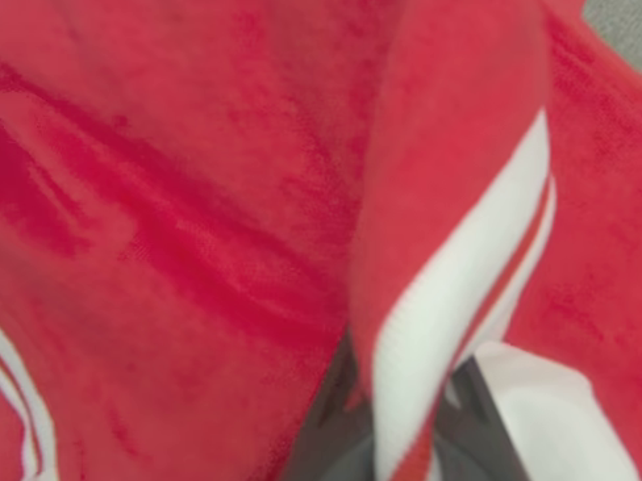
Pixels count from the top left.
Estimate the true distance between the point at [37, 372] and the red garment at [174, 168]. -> About 0.048 meters.
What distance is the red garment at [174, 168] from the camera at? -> About 0.134 meters.
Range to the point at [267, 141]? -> About 0.129 meters.
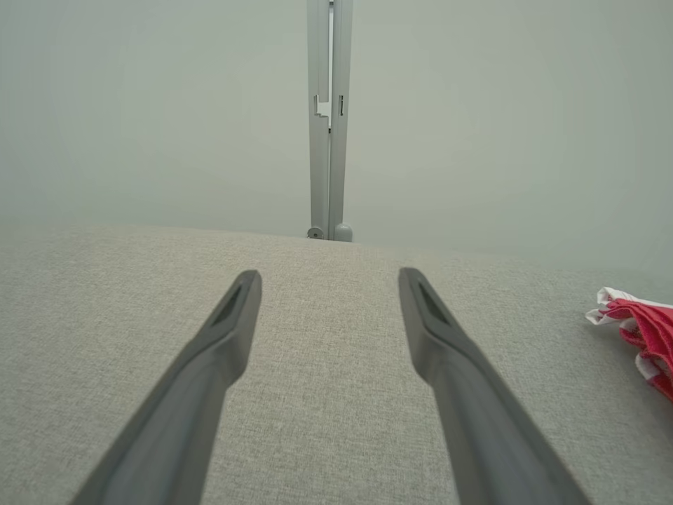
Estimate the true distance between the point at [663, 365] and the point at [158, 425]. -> About 0.318 meters.
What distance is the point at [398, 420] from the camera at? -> About 0.215 meters.
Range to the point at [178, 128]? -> About 0.691 meters.
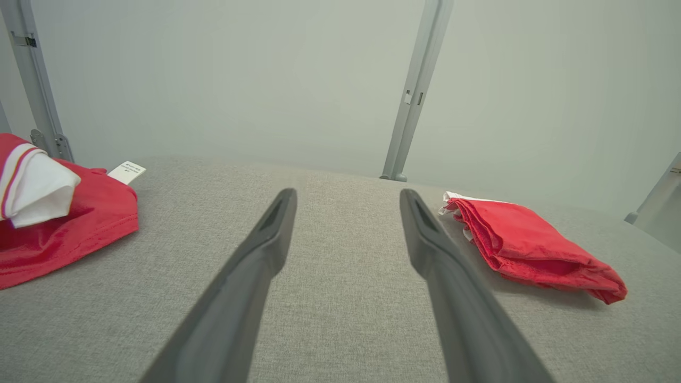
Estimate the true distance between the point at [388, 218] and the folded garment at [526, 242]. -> About 0.161 meters.
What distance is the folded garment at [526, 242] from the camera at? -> About 0.272 meters.
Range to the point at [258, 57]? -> About 0.668 meters.
